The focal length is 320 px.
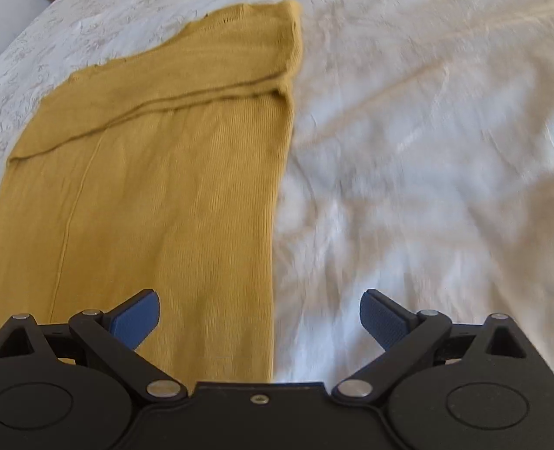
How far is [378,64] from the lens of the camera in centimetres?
25.4

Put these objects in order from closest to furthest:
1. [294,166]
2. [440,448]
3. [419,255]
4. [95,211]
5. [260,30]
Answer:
1. [440,448]
2. [419,255]
3. [294,166]
4. [95,211]
5. [260,30]

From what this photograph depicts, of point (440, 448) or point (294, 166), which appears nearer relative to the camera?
point (440, 448)

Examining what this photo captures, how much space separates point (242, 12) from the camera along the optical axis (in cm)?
33.6

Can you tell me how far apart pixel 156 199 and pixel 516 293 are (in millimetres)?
251

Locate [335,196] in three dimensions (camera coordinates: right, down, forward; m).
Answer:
(0.038, -0.018, 0.209)

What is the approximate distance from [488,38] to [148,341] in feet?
1.197

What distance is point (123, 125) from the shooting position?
0.299 m

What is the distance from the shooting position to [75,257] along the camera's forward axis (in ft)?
0.771

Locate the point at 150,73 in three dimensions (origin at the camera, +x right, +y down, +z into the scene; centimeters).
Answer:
(-14.7, -17.8, 32.9)

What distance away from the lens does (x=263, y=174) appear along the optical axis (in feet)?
0.734

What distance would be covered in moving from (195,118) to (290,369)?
0.216m

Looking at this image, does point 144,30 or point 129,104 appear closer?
point 129,104

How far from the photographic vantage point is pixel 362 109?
0.235m

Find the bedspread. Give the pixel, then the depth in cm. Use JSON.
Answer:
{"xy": [452, 151], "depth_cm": 19.6}

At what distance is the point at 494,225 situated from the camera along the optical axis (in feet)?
0.556

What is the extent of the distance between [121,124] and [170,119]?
0.217 feet

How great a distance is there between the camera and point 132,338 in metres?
0.102
